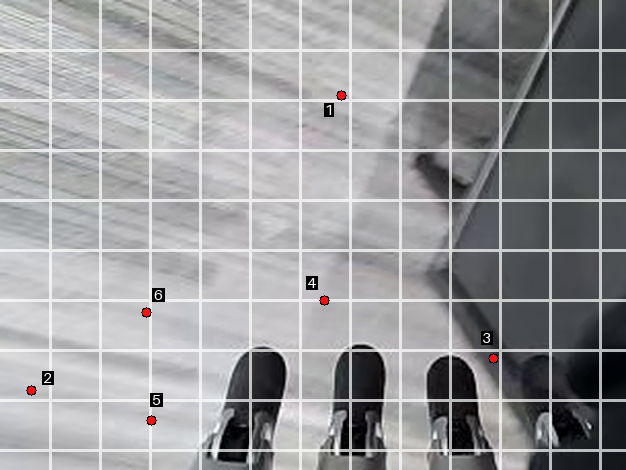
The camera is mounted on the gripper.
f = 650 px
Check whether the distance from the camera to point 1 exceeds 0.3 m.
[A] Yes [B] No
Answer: A
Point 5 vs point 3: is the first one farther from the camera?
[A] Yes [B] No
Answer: A
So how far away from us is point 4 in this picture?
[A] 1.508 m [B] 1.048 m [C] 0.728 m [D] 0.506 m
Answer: C
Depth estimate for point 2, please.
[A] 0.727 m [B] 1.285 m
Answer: A
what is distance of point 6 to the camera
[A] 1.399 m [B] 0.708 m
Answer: B
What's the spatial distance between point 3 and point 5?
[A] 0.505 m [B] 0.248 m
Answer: A
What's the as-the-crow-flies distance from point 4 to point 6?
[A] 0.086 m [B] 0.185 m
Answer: B
